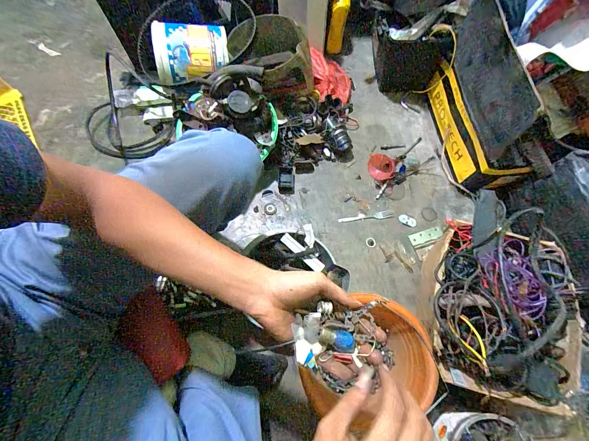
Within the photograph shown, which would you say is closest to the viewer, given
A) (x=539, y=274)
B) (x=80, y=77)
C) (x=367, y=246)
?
(x=539, y=274)

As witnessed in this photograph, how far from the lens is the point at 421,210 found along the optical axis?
82.7cm

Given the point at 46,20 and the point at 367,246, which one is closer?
the point at 367,246

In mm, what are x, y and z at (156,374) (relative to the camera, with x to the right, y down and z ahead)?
(-237, 266, 483)

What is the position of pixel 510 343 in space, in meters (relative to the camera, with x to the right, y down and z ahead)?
(0.372, 0.213, 0.482)

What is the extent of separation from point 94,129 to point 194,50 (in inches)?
16.69

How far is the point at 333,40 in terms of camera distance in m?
0.994

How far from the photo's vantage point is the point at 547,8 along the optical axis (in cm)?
54.6

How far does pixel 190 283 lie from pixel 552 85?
835mm

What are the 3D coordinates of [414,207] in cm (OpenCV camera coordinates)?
(35.5, -3.9, 83.1)

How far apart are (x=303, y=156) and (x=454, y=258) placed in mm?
504

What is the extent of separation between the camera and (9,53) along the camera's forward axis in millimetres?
992

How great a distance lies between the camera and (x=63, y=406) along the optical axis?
378 millimetres

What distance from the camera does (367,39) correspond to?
0.995 meters

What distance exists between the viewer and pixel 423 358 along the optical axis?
534 mm

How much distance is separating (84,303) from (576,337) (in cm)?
81.0

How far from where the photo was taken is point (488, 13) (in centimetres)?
70.7

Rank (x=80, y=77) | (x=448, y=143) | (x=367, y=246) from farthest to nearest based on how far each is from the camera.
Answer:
1. (x=80, y=77)
2. (x=448, y=143)
3. (x=367, y=246)

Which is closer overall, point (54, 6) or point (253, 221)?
point (253, 221)

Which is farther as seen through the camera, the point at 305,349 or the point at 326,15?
the point at 326,15

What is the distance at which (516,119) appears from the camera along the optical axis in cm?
69.5

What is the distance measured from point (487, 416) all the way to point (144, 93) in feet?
3.830

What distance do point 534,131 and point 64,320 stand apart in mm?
1011
